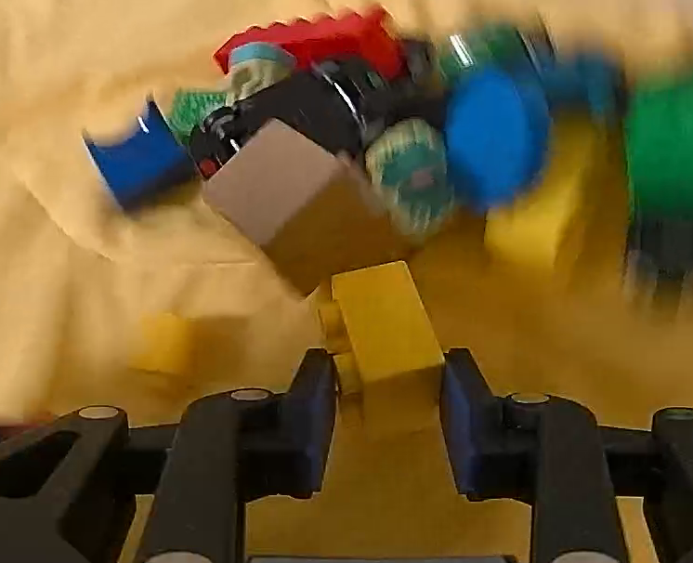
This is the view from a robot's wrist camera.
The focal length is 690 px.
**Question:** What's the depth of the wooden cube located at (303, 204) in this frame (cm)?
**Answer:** 16.6 cm

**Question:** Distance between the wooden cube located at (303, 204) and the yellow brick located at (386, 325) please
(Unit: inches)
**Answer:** 1.7 in

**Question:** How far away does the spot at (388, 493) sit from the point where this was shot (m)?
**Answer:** 0.178 m

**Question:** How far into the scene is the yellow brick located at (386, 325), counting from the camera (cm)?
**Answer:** 13.9 cm

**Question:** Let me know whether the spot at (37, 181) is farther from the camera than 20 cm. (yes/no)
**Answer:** Yes

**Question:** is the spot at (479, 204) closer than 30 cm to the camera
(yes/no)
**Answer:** Yes

